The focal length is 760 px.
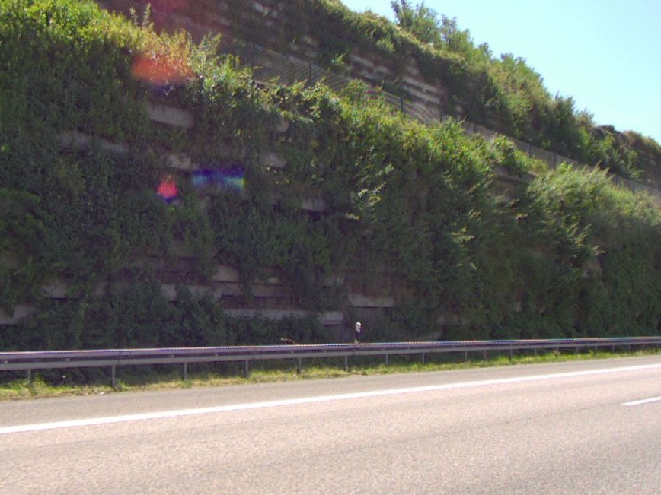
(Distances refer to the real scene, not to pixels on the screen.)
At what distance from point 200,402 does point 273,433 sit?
11.1 ft

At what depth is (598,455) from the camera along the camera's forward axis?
8.80 m

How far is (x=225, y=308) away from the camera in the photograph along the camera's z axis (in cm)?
2153

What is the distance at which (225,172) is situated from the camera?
22.8 meters

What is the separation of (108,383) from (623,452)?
9.93m

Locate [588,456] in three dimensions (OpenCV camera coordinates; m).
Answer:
(2.71, 2.18, 8.75)

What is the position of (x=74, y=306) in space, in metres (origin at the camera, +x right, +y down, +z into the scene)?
(-6.15, 1.33, 17.52)

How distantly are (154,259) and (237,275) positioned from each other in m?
3.45

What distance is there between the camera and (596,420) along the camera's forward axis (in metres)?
11.8

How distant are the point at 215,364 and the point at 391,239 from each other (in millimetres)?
11032

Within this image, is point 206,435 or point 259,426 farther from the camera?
point 259,426

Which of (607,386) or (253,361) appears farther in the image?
(253,361)

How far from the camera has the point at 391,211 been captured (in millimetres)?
29113

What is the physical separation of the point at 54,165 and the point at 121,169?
2103 millimetres

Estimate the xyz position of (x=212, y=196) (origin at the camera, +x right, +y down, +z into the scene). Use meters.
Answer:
(-3.44, -1.45, 22.16)

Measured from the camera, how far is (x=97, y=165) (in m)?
19.8

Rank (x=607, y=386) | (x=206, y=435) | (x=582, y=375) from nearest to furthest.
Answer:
(x=206, y=435), (x=607, y=386), (x=582, y=375)

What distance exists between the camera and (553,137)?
53808 mm

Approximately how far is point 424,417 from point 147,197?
10.7m

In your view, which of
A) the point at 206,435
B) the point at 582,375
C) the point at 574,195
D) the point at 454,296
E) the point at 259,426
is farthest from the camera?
the point at 574,195

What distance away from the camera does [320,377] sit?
725 inches

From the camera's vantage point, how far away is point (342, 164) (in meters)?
27.4
